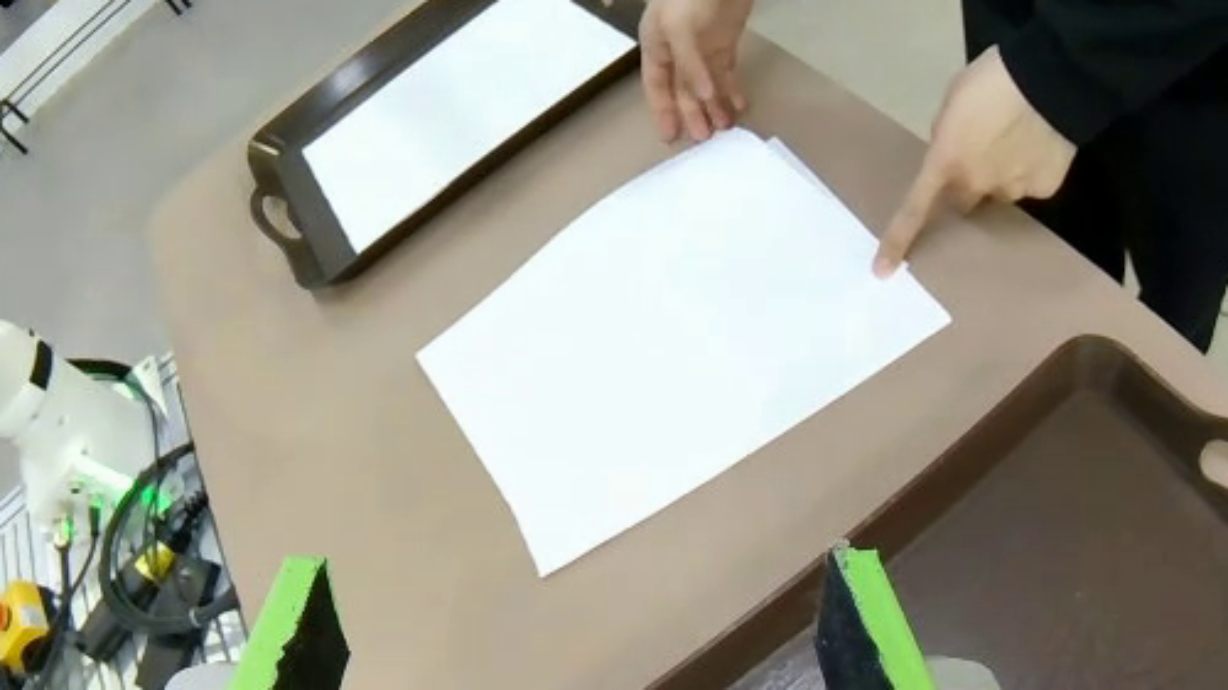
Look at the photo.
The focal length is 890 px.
Teleop here, how wide is the white paper sheet at 708,308 so I can set the jaws?

29.9 cm

the depth at the dark brown handled plastic tray at 1064,553?

40.4 cm

What distance is the white paper sheet at 708,308 from the camera at?

58.8 cm

Roughly how far is the dark brown handled plastic tray at 1064,553 from the white paper sheet at 708,308 in the actual scene?

28.0 cm

